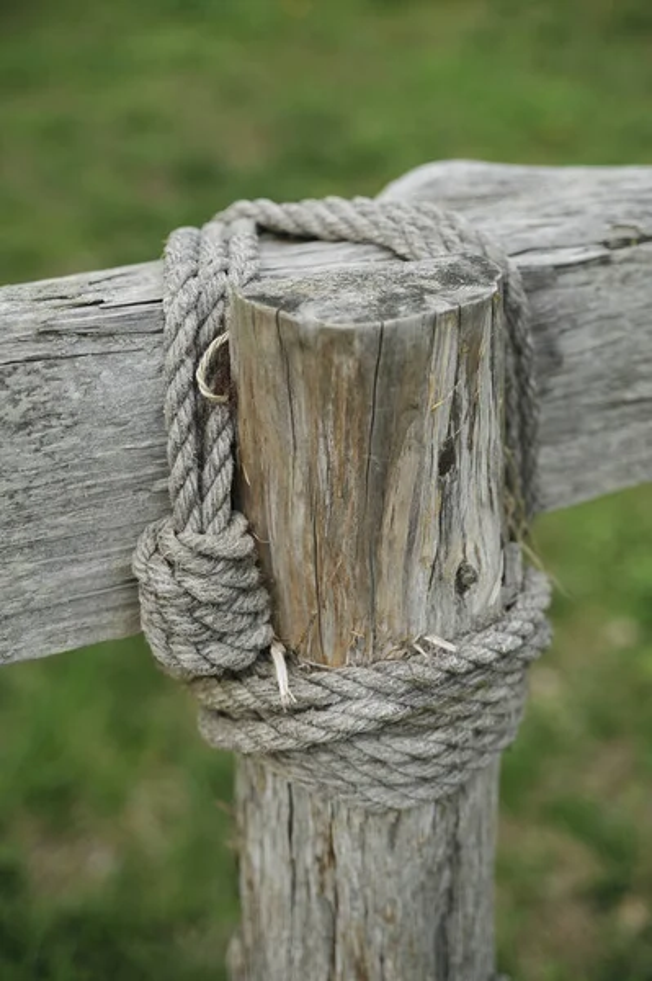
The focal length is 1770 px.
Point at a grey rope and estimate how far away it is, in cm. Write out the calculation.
Location: (227, 591)
Edges: (257, 203), (370, 806)
Apparent size = √((370 - 257)² + (806 - 203)²) = 613 px
Real size ≈ 26.0 cm
Distance = focal length · real size / apparent size = 1770 · 26.0 / 613 = 75.1 cm
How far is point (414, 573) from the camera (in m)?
0.733
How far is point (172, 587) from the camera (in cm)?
73.0
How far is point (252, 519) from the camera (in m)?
0.746
